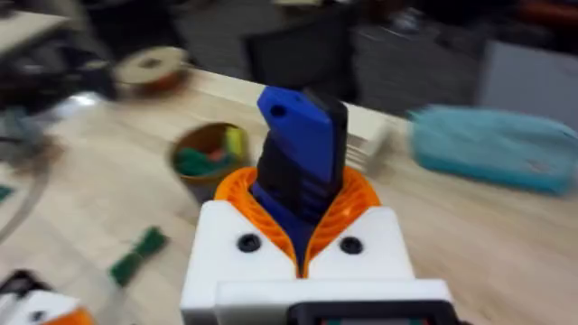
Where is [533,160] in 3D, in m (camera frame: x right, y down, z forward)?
(0.356, 0.004, 0.488)

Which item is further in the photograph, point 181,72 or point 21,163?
point 181,72

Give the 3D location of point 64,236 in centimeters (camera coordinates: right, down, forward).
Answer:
(-41.7, 14.5, 60.1)

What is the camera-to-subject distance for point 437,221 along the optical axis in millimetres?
513

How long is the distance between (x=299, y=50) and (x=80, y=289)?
987 mm

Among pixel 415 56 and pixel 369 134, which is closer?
pixel 369 134

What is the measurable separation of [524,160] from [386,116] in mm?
281

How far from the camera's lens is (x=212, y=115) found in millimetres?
834

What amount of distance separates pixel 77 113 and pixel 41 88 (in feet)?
0.647

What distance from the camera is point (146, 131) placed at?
824 mm

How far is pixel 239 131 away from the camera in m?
0.588

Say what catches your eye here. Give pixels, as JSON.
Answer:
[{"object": "screwdriver", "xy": [302, 143]}]

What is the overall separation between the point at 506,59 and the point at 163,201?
4.787 ft

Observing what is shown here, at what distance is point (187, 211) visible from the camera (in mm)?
604

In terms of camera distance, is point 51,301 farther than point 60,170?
No

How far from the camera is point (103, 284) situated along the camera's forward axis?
0.514 meters

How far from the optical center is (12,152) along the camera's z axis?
29.86 inches

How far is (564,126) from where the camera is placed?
52.5 cm
